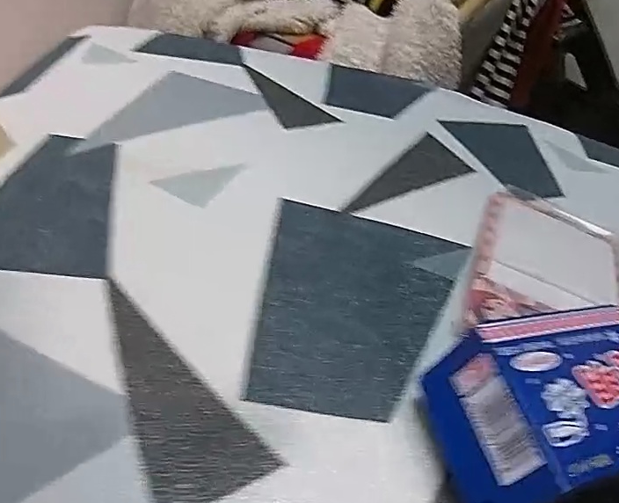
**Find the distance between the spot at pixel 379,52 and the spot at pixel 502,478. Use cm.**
I get 58.8 cm.

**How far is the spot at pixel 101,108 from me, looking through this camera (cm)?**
Looks like 39.2 cm.

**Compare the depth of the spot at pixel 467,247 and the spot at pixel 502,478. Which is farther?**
the spot at pixel 467,247

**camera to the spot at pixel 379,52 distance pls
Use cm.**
Estimated at 65.6 cm.

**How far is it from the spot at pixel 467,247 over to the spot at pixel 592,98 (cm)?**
I'd say 87.0 cm.

